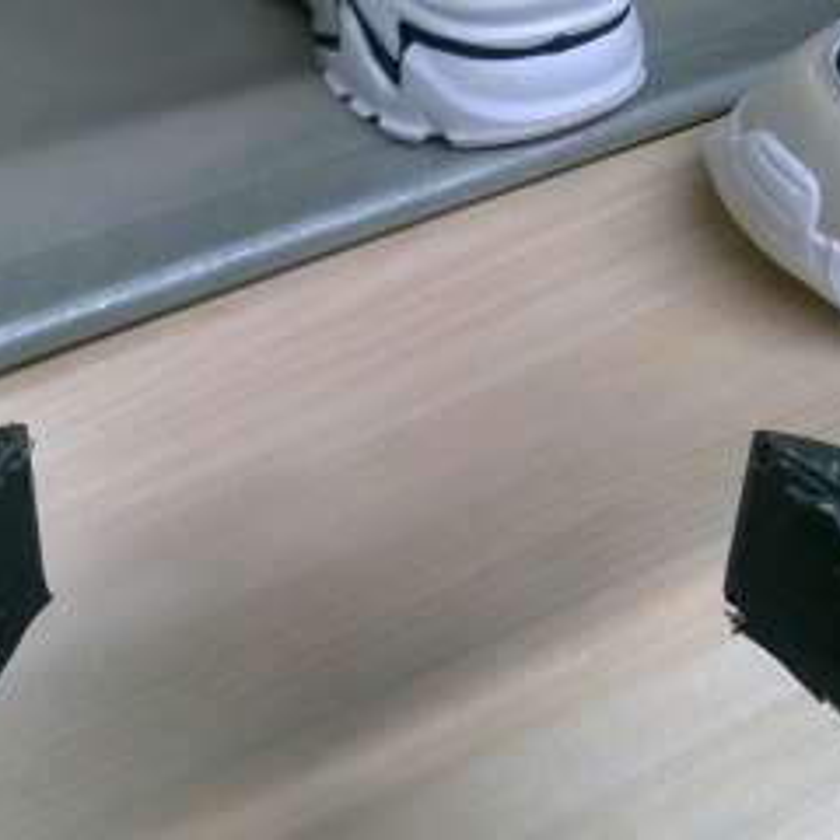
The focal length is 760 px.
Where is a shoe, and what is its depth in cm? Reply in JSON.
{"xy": [467, 71], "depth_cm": 18.8}
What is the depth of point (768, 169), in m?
0.163
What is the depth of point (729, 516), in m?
0.157
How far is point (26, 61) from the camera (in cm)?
23.1
